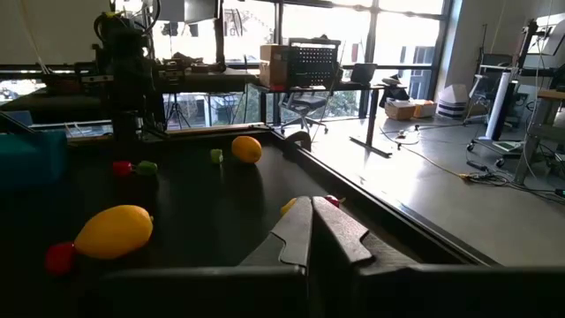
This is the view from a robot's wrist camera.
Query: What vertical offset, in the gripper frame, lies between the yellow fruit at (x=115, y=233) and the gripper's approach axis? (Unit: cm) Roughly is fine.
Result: 13 down
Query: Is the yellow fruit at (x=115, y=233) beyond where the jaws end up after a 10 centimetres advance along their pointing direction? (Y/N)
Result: Y
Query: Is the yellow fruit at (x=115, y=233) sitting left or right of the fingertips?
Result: left
